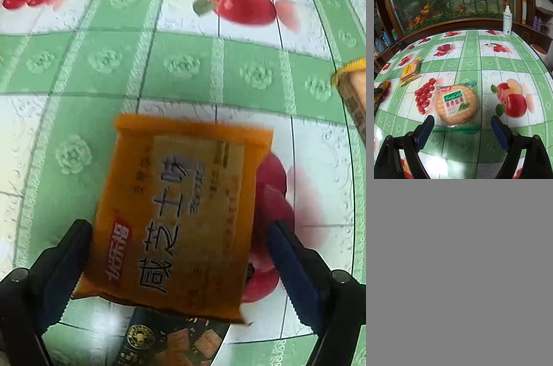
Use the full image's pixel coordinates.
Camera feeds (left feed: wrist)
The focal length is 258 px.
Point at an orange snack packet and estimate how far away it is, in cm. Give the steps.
Position in the image: (182, 213)
Endpoints: (99, 201), (253, 226)
Size in the image = sqrt((253 - 99)^2 + (226 - 201)^2) = 156 px
Actual size ≈ 6.7 cm
Depth = focal length * actual size / size in the image = 258 * 6.7 / 156 = 11.1 cm
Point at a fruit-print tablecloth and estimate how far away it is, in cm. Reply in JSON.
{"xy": [182, 64], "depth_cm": 15.6}
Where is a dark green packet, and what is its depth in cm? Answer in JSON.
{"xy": [169, 357], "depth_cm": 9.7}
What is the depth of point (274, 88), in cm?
15.4
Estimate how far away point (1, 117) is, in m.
0.14
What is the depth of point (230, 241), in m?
0.10
